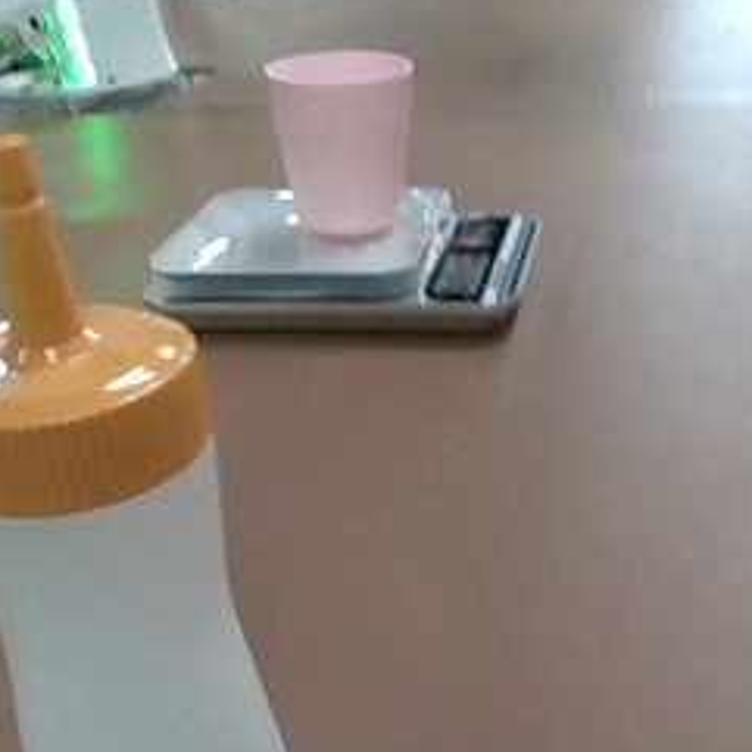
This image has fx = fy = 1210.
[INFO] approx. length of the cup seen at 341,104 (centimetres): 10.1
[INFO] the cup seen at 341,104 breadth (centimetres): 6.6
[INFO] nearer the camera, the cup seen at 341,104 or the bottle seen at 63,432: bottle
